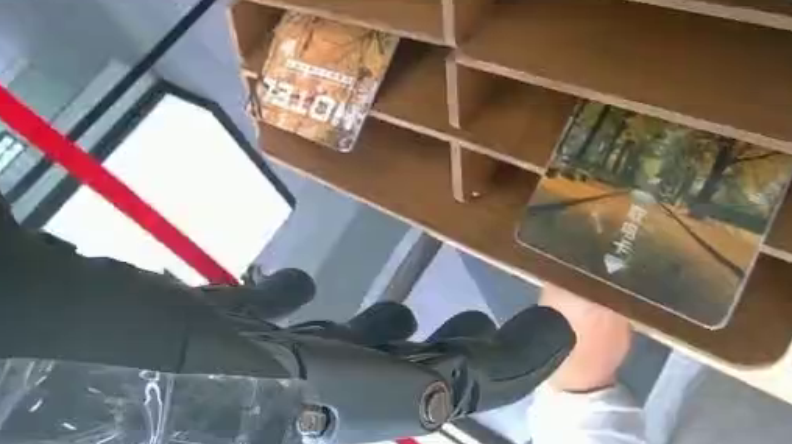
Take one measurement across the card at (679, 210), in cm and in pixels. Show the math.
Real size: about 5.1 cm
Edge pixels: (553, 155), (760, 246)
Apparent size = sqrt((760 - 553)^2 + (246 - 155)^2) = 226 px
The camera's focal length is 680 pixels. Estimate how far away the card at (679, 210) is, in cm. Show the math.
Distance = focal length * real size / apparent size = 680 * 5.1 / 226 = 15.3 cm
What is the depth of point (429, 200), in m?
0.210
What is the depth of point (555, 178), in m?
0.170
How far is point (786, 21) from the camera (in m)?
0.120
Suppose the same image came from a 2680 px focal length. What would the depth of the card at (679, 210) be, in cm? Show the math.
Distance = focal length * real size / apparent size = 2680 * 5.1 / 226 = 60.5 cm
